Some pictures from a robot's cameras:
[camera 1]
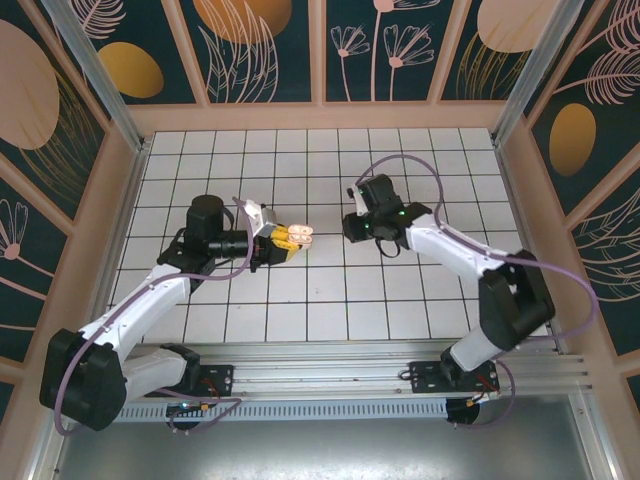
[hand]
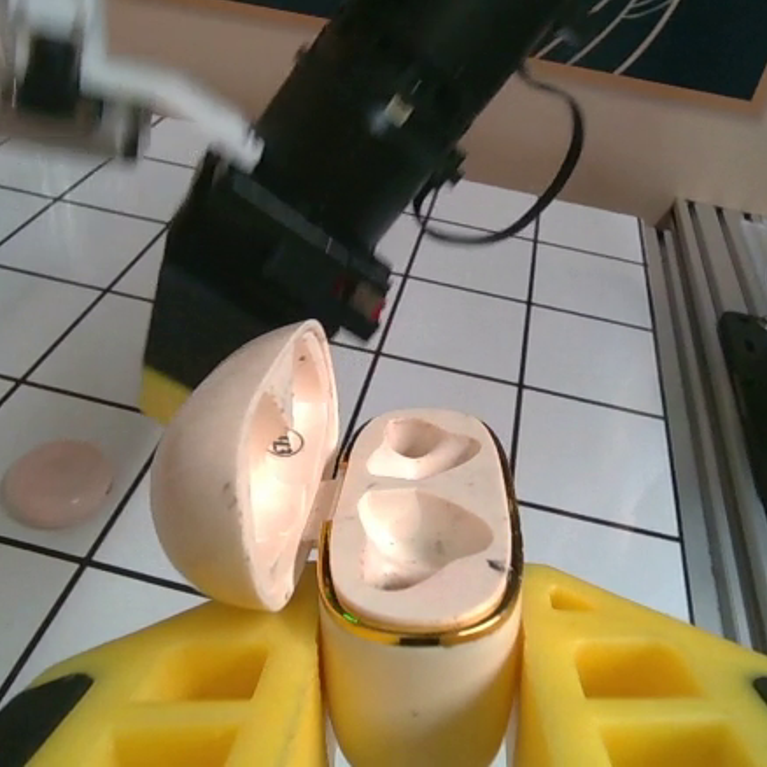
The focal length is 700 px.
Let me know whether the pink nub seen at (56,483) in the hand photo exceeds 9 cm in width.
No.

